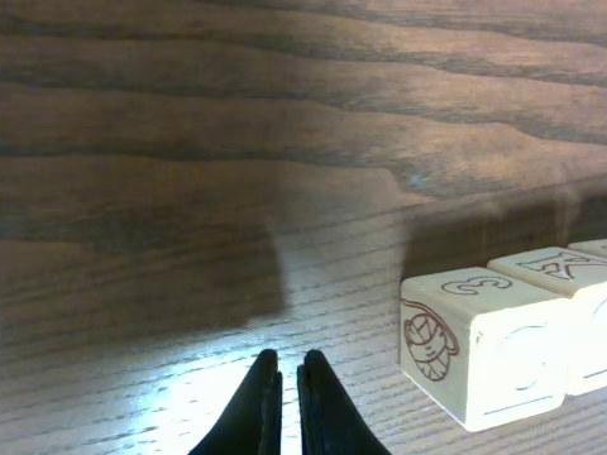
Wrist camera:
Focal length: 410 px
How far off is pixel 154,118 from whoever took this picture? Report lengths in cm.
About 9.2 centimetres from the camera.
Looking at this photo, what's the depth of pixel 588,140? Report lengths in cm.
About 13.7 centimetres from the camera.
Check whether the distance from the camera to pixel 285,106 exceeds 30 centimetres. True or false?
False
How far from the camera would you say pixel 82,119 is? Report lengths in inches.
I'd estimate 3.4 inches.
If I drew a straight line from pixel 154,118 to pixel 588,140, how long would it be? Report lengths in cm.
I'd say 13.4 centimetres.
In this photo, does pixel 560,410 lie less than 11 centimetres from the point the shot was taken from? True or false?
False
